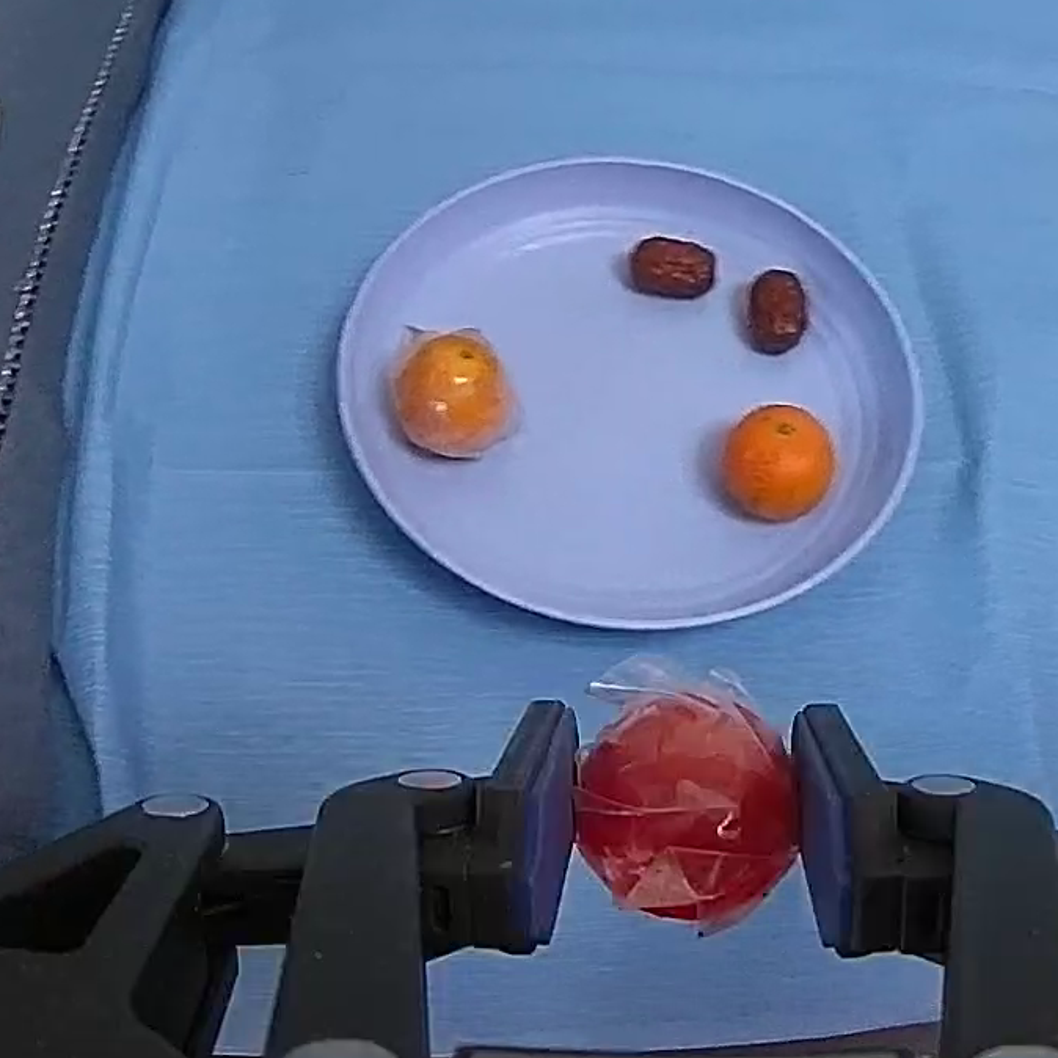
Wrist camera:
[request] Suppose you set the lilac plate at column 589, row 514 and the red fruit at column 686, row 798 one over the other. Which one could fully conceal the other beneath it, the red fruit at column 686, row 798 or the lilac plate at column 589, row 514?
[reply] The lilac plate
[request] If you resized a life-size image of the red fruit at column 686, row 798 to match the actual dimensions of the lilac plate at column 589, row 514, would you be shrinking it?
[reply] No
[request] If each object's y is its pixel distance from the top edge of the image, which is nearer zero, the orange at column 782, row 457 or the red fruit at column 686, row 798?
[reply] The orange
